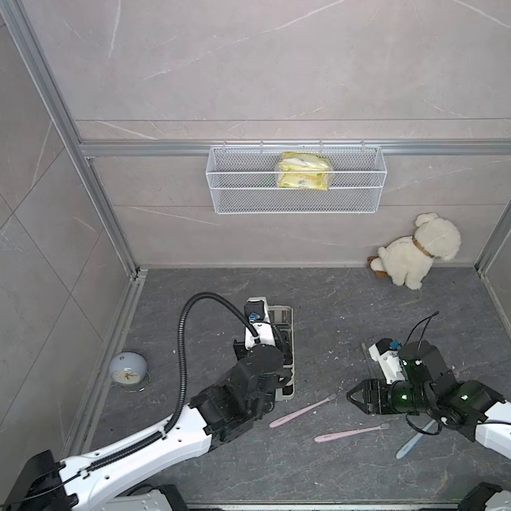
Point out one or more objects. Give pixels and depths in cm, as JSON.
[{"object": "yellow wipes packet", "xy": [297, 170], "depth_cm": 89.0}, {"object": "white plush dog toy", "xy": [404, 260], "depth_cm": 111.9}, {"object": "white wire mesh basket", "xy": [275, 180], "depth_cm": 89.6}]
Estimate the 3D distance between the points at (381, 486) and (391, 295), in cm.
56.2
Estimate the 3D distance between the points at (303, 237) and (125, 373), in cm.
65.2
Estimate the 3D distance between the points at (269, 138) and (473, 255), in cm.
79.2
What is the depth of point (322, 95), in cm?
85.4
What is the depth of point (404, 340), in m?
1.06
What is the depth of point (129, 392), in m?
0.95
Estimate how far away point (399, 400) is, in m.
0.68
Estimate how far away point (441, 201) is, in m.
1.08
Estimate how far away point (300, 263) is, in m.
1.27
